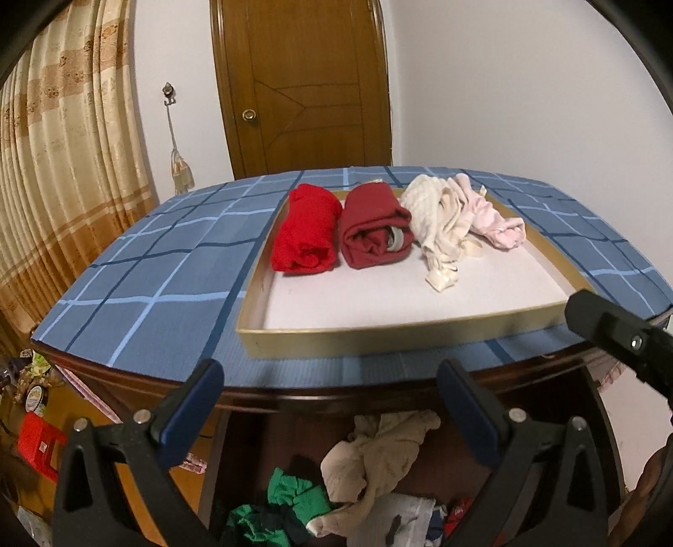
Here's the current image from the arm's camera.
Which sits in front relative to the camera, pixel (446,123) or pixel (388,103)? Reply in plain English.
Pixel (446,123) is closer.
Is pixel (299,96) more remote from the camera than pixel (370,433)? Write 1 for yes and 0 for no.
1
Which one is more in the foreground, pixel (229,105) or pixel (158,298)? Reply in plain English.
It's pixel (158,298).
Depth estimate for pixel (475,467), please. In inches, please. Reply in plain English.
Looks like 7.8 inches.
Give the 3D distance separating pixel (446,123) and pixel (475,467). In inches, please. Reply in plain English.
I'd say 48.7 inches.
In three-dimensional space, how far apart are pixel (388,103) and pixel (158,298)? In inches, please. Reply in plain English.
Close to 59.7 inches.
